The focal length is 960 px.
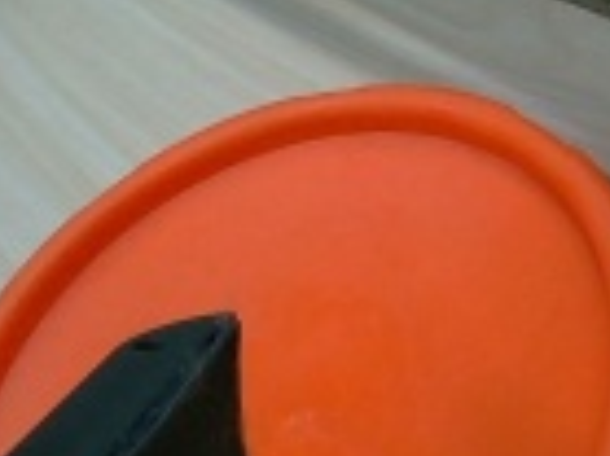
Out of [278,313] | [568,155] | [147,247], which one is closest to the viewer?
[568,155]

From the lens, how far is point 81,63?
0.32m

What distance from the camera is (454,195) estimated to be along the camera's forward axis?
0.19 m

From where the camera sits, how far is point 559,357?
0.16 m

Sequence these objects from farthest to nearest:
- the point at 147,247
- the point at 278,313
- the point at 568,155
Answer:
the point at 147,247, the point at 278,313, the point at 568,155

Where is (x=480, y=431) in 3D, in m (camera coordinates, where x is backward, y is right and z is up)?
(-0.164, 0.031, -0.036)

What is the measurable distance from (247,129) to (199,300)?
40mm

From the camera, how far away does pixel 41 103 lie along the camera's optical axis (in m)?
0.32

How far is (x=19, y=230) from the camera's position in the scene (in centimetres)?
27.9

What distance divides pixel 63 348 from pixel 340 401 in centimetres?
6.9

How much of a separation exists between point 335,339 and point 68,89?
157 mm

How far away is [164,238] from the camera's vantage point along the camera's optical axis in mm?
223

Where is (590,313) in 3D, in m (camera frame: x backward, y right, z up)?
(-0.160, 0.050, -0.015)

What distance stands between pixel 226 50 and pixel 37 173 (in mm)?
65

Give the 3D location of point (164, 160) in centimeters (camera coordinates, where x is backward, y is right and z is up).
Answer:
(-22.7, -3.1, 1.5)

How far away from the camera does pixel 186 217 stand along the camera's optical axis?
8.83 inches

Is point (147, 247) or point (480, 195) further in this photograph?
point (147, 247)

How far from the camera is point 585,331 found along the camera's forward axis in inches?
6.27

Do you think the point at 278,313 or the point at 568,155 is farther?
the point at 278,313

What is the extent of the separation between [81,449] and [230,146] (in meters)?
0.15

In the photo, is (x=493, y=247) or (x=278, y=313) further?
(x=278, y=313)

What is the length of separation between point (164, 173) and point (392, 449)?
0.09 meters

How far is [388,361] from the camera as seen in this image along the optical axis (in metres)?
0.18
